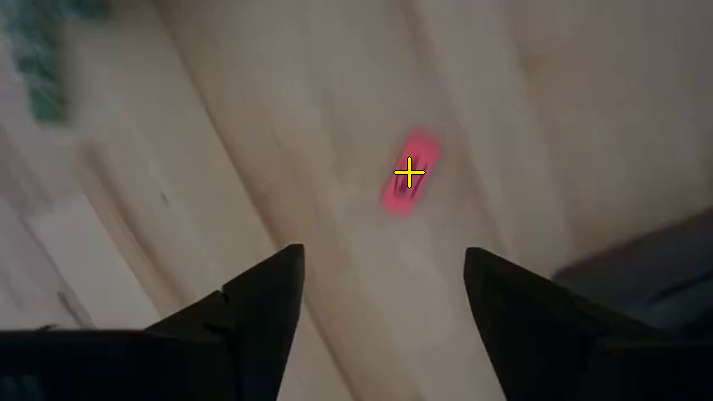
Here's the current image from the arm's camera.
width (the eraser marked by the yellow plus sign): 2 cm
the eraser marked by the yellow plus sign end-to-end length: 6 cm
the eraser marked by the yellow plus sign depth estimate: 23 cm
